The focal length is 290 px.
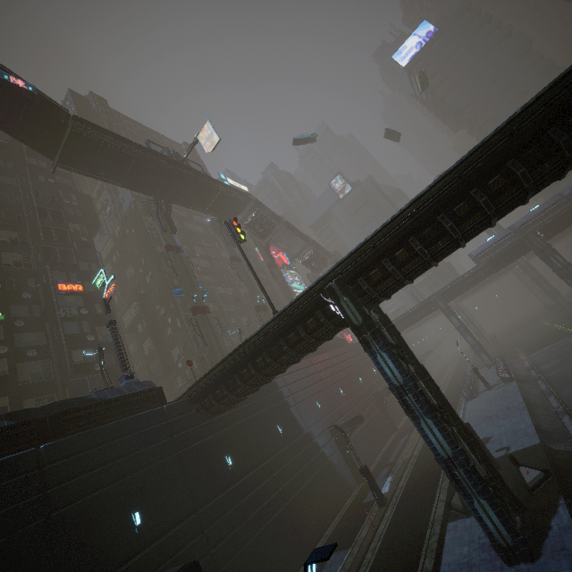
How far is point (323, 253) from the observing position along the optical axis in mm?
57125

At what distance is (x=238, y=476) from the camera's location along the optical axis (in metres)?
18.4

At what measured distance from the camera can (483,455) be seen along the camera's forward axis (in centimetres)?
1254

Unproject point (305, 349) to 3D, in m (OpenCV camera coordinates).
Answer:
(1.03, 3.41, 15.27)

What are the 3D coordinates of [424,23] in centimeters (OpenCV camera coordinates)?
(3328, -6323, 6894)

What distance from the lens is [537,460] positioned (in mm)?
14453

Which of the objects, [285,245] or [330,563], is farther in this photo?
[285,245]

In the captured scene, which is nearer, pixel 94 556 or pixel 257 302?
pixel 94 556

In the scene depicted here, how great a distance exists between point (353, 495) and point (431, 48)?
90.8 metres

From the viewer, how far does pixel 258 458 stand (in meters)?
20.2

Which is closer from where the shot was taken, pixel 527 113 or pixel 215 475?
pixel 527 113

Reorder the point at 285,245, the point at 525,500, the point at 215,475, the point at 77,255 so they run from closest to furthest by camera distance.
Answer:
the point at 525,500, the point at 215,475, the point at 77,255, the point at 285,245

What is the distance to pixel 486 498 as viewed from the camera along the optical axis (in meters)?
10.3

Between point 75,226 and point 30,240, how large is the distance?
6.26m

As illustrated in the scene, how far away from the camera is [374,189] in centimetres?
7388

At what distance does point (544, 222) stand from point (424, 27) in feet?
210

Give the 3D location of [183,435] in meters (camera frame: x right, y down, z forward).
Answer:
(-6.21, 9.08, 17.34)

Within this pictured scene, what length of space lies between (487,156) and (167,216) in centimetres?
3511

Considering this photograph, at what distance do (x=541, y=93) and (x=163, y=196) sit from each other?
35937mm

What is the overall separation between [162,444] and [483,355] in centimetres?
4102

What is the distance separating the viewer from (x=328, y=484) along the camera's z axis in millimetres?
23156

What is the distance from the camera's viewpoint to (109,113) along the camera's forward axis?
54.9 m

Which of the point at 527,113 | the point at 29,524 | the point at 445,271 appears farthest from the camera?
the point at 445,271
